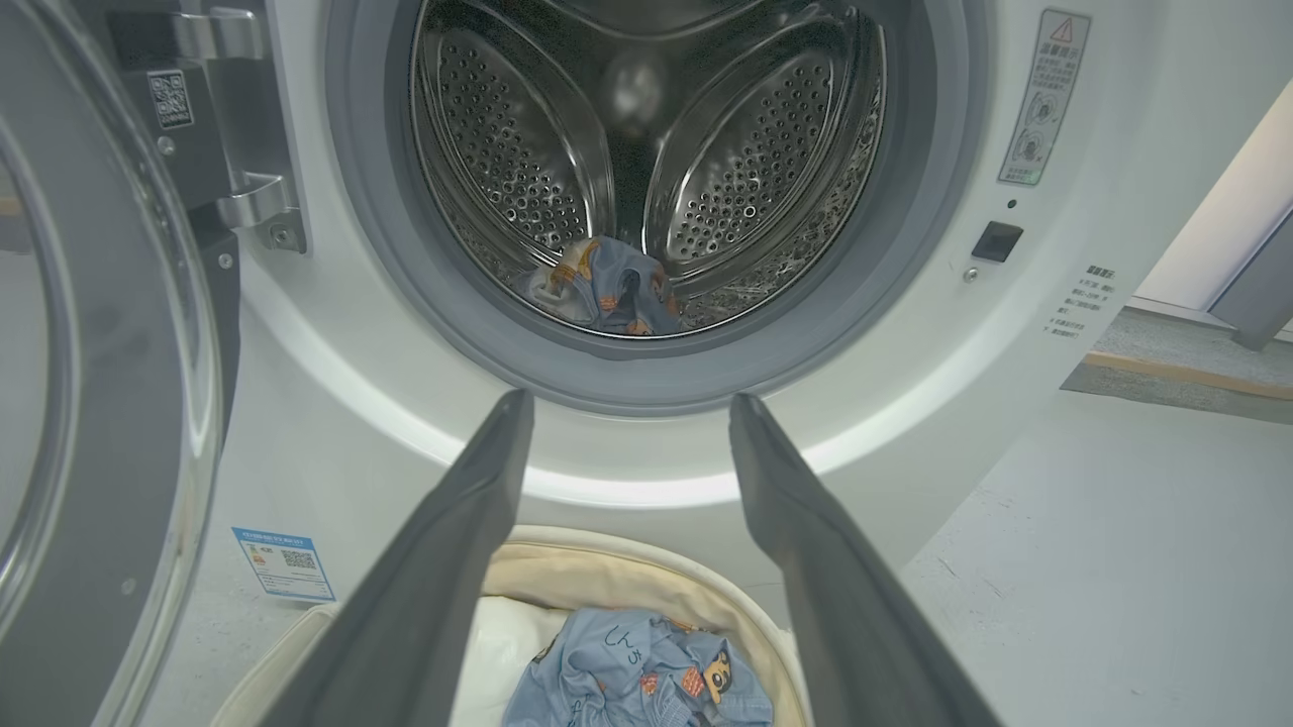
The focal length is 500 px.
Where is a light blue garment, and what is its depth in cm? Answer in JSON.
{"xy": [617, 674], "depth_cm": 35.3}
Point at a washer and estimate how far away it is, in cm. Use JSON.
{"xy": [1016, 163], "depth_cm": 25.8}
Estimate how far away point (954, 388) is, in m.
0.330
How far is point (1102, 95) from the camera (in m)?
0.232
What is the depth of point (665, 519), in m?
0.401
